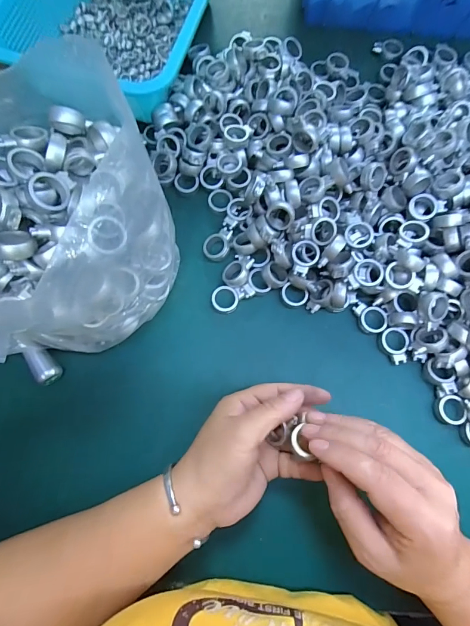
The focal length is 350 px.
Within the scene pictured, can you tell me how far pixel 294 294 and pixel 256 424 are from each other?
0.466 ft

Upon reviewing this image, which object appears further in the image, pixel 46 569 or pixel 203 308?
pixel 203 308

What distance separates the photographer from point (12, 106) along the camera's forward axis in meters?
0.241

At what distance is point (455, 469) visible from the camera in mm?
313

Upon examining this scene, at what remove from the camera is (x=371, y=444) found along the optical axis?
218mm

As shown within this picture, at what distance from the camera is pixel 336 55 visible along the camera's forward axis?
39.7cm

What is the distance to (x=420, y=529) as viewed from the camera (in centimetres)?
19.3

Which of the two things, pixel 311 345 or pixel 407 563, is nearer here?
pixel 407 563

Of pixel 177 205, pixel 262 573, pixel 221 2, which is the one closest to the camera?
pixel 262 573

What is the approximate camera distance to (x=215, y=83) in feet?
1.219

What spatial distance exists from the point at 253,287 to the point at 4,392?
0.800ft

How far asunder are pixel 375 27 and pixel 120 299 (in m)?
0.465

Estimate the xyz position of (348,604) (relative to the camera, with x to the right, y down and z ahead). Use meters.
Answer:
(0.086, 0.220, 0.262)

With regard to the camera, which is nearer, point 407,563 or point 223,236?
point 407,563

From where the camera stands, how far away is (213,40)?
43.0cm

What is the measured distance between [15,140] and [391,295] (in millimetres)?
333

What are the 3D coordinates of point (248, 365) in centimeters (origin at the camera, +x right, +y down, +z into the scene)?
(1.3, 5.0, 32.7)

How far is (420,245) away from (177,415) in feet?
0.918

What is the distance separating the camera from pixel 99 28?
1.305 ft

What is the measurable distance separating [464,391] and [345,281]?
0.145 metres

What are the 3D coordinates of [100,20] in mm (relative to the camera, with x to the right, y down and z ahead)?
(-156, -339, 402)

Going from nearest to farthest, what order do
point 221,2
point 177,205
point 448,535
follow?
point 448,535
point 177,205
point 221,2

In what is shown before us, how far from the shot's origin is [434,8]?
408 mm
